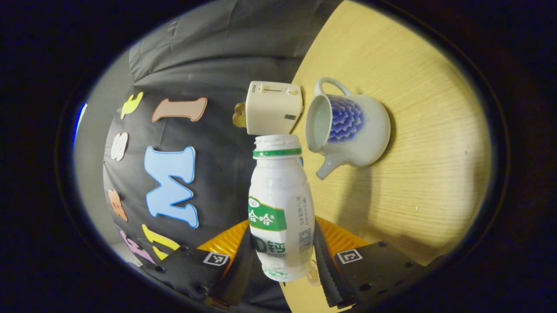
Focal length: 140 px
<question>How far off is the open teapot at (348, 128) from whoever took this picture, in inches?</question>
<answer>I'd say 4.1 in.</answer>
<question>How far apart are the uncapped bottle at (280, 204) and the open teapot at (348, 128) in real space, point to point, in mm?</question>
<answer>It's about 87 mm.</answer>
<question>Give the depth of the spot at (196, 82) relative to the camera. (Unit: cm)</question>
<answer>The spot at (196, 82) sits about 56.7 cm away.</answer>
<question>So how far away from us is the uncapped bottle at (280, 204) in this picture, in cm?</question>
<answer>Looks like 9.1 cm.</answer>
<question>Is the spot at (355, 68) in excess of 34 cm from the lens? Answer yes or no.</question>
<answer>No.</answer>
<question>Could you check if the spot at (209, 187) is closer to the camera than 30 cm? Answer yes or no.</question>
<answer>No.</answer>
